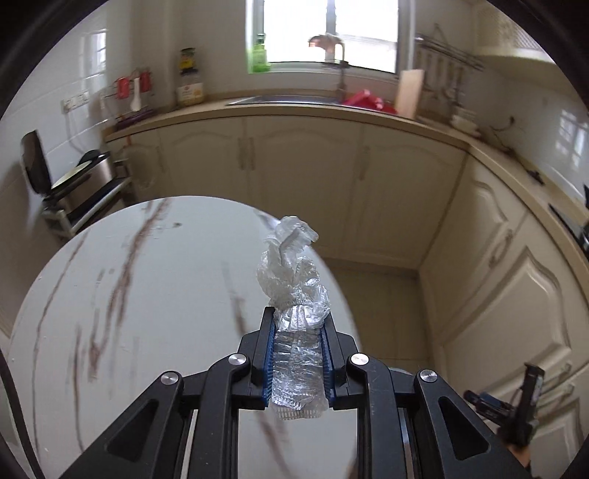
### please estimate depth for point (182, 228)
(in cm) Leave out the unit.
36

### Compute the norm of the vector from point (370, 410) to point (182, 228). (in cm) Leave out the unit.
38

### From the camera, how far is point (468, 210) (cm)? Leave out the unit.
69

